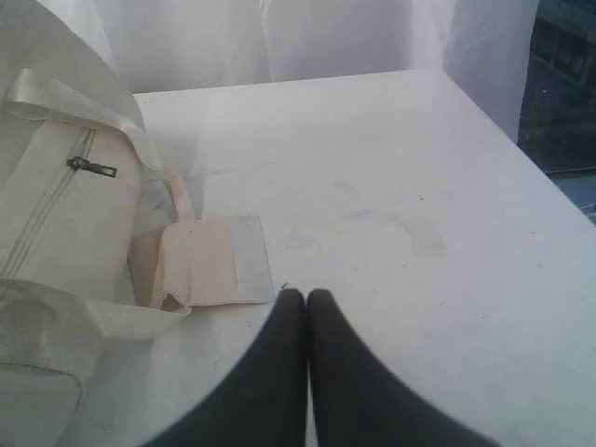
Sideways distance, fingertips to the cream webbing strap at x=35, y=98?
Looks like 14.7 centimeters left.
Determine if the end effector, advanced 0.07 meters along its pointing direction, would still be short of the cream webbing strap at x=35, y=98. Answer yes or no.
Yes.
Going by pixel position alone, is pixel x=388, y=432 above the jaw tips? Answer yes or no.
No.
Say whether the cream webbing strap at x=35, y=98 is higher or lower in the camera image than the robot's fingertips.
In the camera image, the cream webbing strap at x=35, y=98 appears higher than the robot's fingertips.
